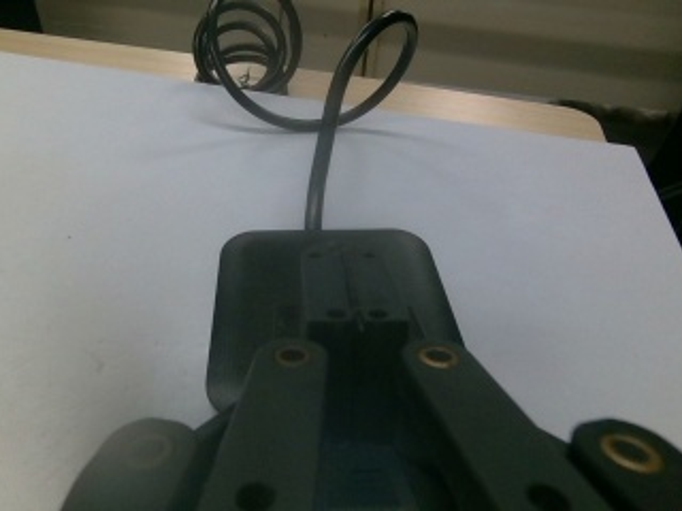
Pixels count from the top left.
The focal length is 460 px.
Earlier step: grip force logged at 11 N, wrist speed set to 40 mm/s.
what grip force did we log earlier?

11 N

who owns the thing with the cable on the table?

Can't tell from a photo.

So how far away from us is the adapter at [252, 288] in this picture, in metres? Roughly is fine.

0.10

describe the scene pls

A dark, rounded-square object with a partly coiled black cable sits on a white surface, with dark gripper parts in the foreground.

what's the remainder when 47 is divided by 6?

The remainder is 5, since 6 times 7 is 42.

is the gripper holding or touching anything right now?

The gripper overlaps the near side of a dark object in view, but I can't tell if it's actually touching or holding it.

